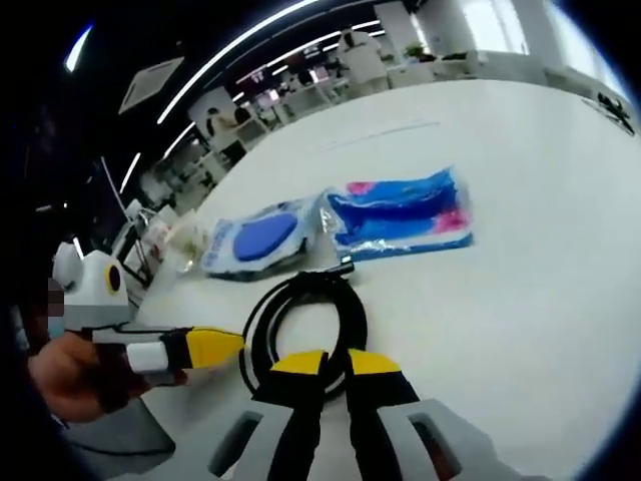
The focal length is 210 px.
Operator: Who's farther from the camera here, the point at (285,127) or the point at (263,85)?
Robot: That would be the point at (263,85).
Operator: is the point at (401,226) closer than 0.43 m to the camera
Robot: Yes.
Operator: From the camera, how far is the point at (438,306)? (in m)
Robot: The camera is 0.135 m from the point at (438,306).
Operator: Which of the point at (178,179) and the point at (358,242) is at the front, depth-wise?
Robot: The point at (358,242), by the look of it.
Operator: How much distance separates the camera from the point at (480,338)? (in m)
Robot: Roughly 0.105 m from the viewpoint.
